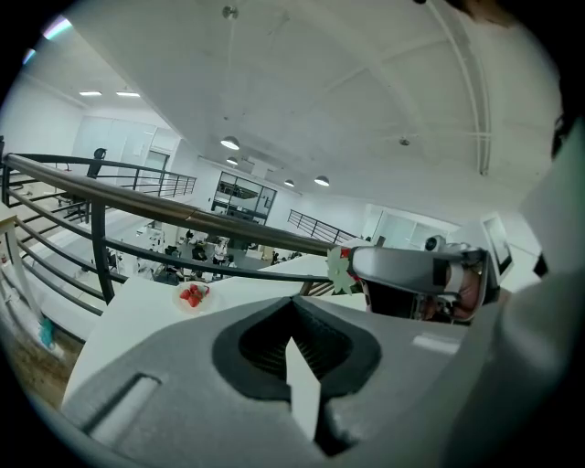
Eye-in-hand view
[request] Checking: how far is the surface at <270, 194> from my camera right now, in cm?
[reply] 806.6 centimeters.
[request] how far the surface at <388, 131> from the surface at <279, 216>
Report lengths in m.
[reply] 6.879 meters.
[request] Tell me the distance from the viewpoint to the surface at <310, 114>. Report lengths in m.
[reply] 3.041 meters.
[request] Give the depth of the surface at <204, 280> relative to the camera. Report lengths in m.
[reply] 3.807 meters.
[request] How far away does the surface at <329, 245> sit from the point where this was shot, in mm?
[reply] 770 millimeters.
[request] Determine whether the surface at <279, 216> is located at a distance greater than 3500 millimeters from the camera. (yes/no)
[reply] Yes.
